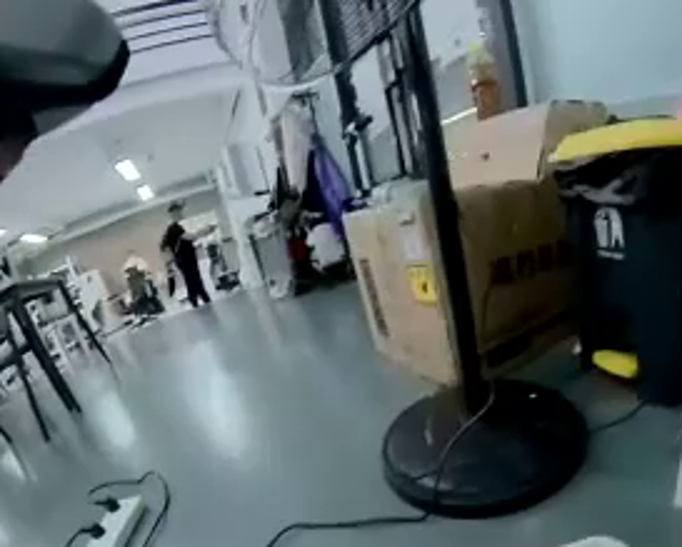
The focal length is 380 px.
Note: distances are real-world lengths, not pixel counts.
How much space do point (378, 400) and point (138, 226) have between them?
21.062ft

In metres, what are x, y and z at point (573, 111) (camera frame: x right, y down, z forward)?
(0.617, -0.502, 0.959)

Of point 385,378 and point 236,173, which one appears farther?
point 236,173

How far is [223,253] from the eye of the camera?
580.5 centimetres

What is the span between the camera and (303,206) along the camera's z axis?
326.4 centimetres

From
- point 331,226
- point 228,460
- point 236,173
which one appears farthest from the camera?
point 236,173

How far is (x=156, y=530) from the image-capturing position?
0.687 meters

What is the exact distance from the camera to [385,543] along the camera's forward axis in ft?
1.605

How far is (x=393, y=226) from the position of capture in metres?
0.940

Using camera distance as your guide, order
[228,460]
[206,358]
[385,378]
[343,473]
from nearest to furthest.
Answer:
1. [343,473]
2. [228,460]
3. [385,378]
4. [206,358]

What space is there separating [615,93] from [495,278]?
93.5cm

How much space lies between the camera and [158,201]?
6392mm

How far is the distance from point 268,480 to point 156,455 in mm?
499

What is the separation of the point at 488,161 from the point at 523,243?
337mm

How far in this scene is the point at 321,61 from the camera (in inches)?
129.52

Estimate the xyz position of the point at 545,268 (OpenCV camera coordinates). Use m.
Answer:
(0.548, -0.037, 0.948)

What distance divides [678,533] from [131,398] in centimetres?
206.5

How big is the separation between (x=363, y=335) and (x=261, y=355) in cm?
50.0

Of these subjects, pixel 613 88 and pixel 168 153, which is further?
pixel 168 153

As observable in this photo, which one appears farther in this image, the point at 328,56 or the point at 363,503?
the point at 328,56

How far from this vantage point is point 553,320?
0.976m

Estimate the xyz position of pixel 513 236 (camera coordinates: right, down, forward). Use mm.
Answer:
(417, -109, 893)

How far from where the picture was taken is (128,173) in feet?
19.307
